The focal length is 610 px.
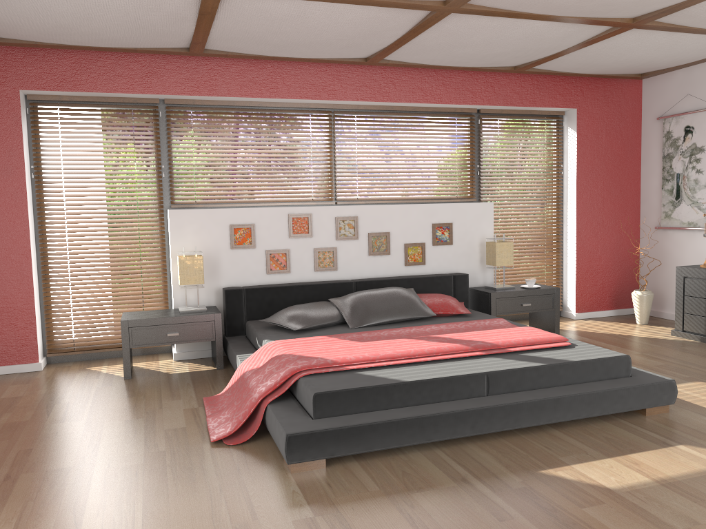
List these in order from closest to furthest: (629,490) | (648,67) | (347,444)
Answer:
(629,490), (347,444), (648,67)

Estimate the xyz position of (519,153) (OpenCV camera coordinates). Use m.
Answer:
(1.65, -1.09, 6.04)

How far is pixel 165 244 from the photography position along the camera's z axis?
16.6ft

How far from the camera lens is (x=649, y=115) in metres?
6.17

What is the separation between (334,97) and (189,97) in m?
1.20

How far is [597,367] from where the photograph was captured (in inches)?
132

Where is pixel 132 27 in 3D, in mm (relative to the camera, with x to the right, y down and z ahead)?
(-1373, -1476, 3799)

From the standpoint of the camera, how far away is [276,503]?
2.43 meters

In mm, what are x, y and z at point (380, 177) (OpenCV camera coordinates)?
(253, -810, 5675)

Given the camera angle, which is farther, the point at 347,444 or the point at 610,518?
the point at 347,444

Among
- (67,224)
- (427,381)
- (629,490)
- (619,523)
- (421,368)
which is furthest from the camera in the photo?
(67,224)

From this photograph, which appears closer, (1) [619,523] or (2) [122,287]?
(1) [619,523]

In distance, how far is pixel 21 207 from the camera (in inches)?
179

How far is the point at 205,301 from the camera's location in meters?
4.92

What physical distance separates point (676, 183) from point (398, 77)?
9.49 feet

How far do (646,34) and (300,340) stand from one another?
3.30m

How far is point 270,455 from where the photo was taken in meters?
2.92

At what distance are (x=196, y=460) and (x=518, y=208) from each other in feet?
14.2

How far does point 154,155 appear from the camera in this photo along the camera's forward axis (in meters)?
4.98

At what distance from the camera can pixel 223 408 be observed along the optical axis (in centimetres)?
353

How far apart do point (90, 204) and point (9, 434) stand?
210 centimetres

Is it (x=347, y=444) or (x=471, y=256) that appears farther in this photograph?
(x=471, y=256)

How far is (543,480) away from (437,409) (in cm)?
58
